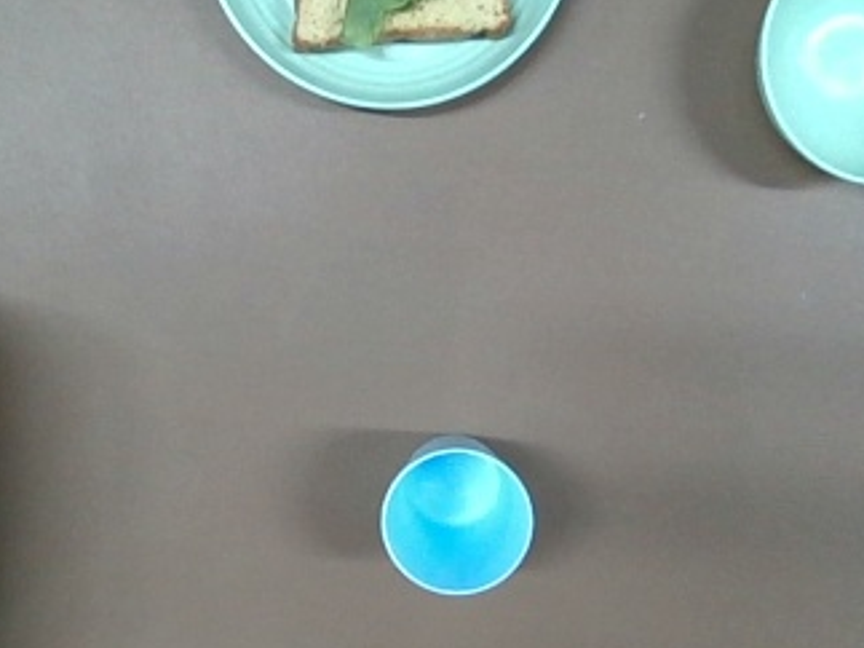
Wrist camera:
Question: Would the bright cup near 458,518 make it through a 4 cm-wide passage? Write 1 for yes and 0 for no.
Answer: 0

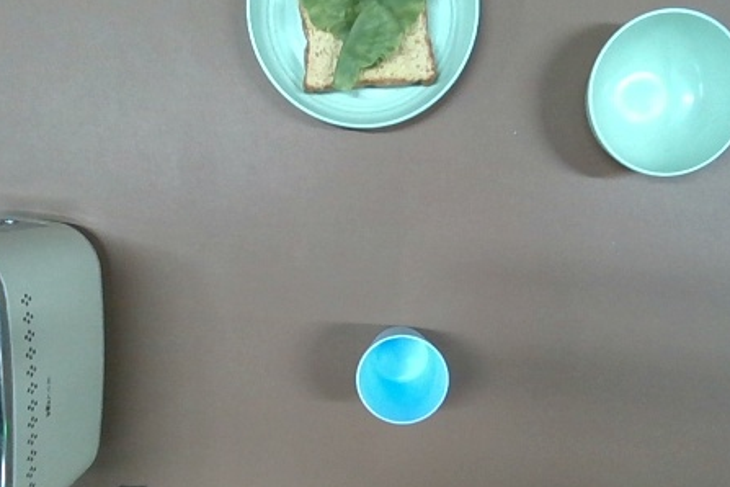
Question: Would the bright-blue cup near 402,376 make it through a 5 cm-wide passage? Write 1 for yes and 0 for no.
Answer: 0

